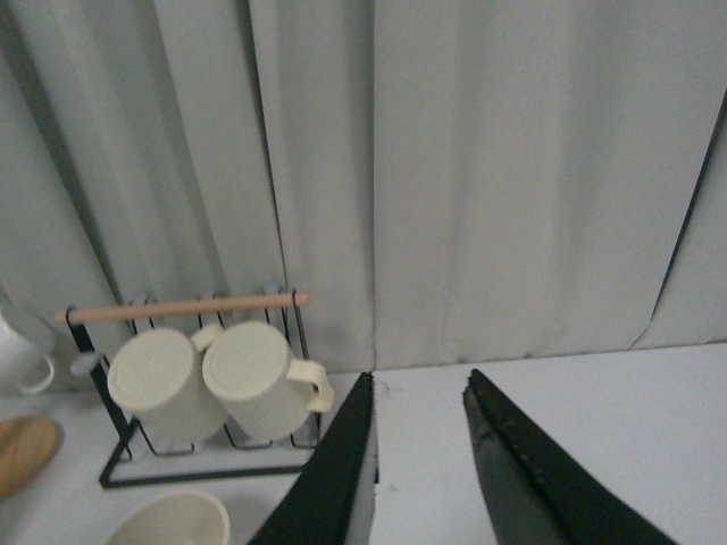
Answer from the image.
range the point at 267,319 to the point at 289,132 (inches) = 7.1
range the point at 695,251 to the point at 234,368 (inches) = 19.6
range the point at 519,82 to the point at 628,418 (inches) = 14.9
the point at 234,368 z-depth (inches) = 14.9
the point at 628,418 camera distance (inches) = 19.6
